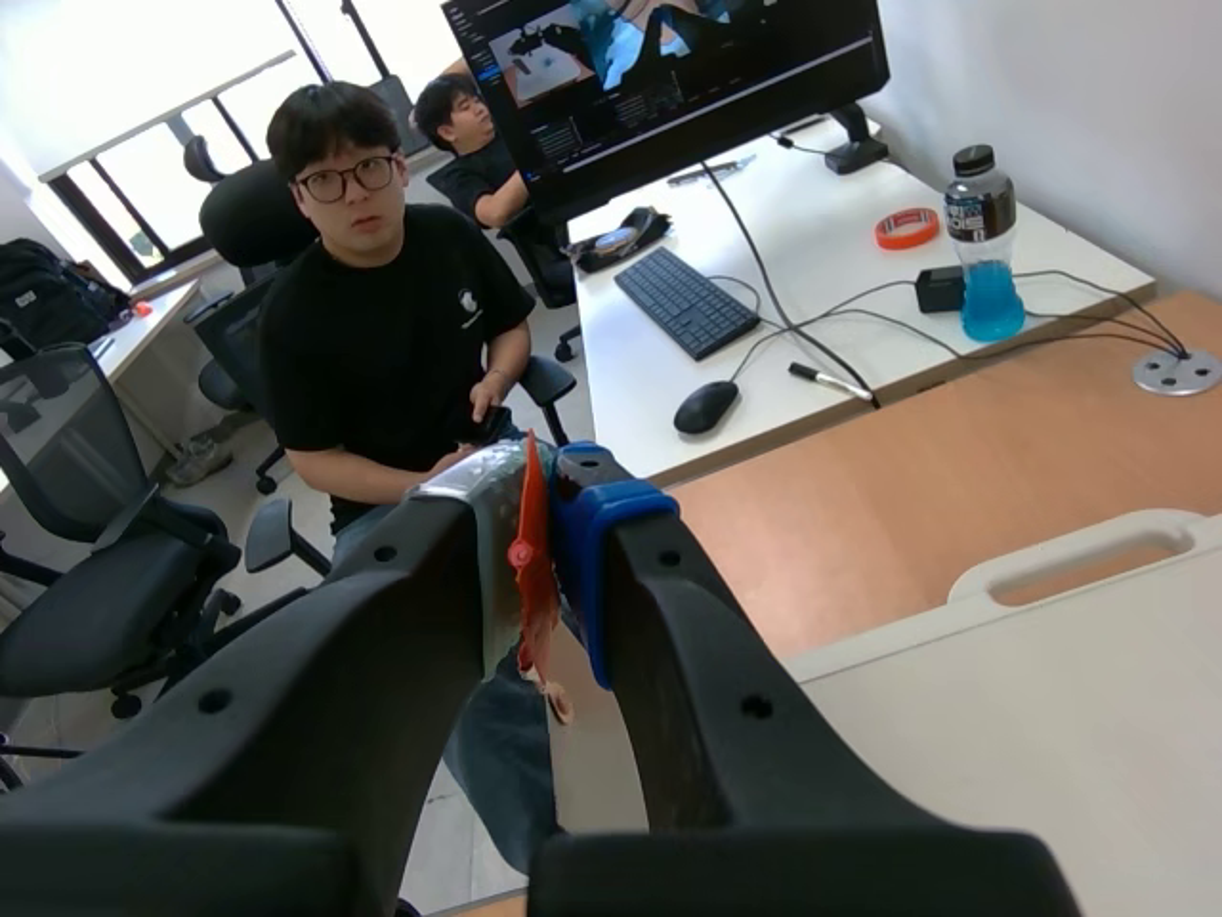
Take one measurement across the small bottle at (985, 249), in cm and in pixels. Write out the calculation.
Real size ≈ 22.7 cm
Opposite edges: (977, 145), (992, 340)
Size in pixels = √((992 − 977)² + (340 − 145)²) = 196 px
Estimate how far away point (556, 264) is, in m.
2.60
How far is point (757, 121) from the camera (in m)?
1.21
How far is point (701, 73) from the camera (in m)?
1.16
